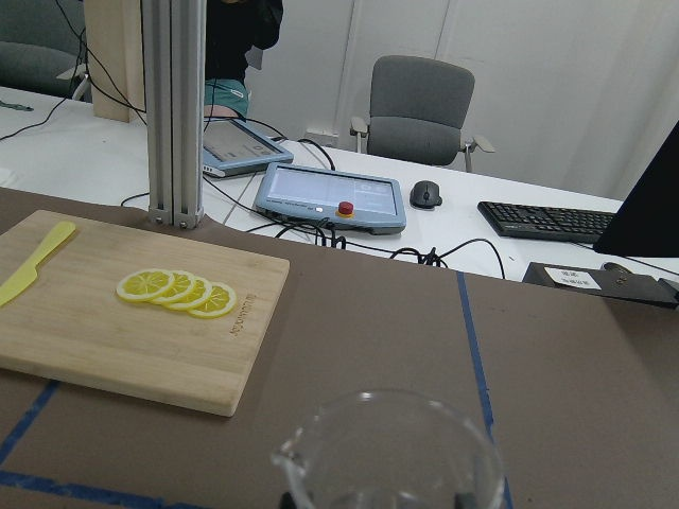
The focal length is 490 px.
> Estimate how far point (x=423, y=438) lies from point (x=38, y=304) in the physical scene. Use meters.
They're about 0.391 meters apart.
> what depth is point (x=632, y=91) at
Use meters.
That's 2.137 meters.
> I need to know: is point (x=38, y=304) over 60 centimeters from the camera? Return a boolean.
false
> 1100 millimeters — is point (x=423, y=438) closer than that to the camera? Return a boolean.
true
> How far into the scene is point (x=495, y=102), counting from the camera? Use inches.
96.5 inches from the camera.
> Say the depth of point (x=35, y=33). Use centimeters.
The camera is 213.9 centimeters from point (x=35, y=33).
